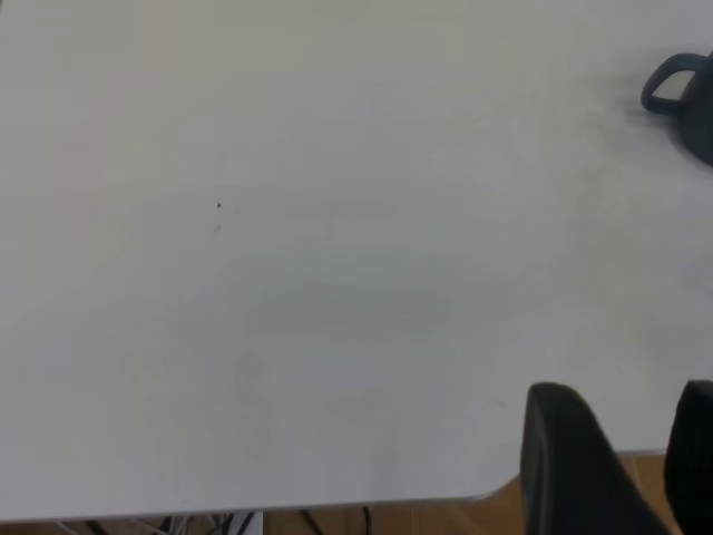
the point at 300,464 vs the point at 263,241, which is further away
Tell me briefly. The farther one is the point at 263,241.
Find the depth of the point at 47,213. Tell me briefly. Roughly 54.7 centimetres.
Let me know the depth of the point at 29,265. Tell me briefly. The point at 29,265 sits about 52.8 centimetres away.
